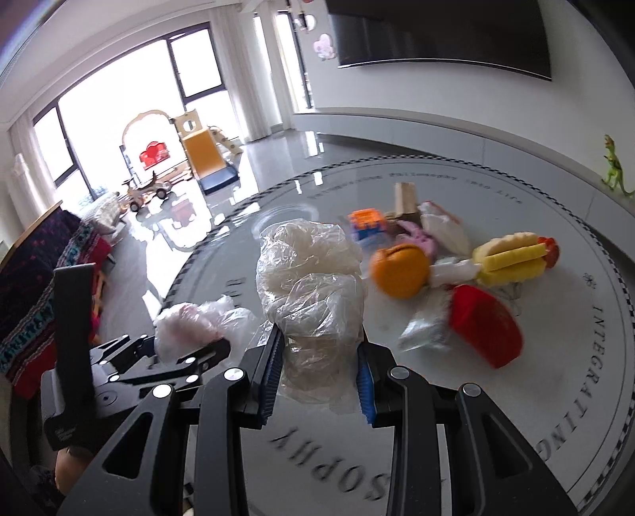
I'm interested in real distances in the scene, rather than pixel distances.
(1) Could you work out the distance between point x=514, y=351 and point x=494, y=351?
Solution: Measured in 3D, the distance from point x=514, y=351 to point x=494, y=351 is 0.8 inches.
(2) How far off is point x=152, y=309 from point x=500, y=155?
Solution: The distance of point x=500, y=155 from point x=152, y=309 is about 71.7 inches.
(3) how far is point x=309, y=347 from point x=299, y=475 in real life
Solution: The estimated distance from point x=309, y=347 to point x=299, y=475 is 5.3 inches.
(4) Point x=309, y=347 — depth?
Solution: By my estimate, point x=309, y=347 is 3.9 inches from the camera.
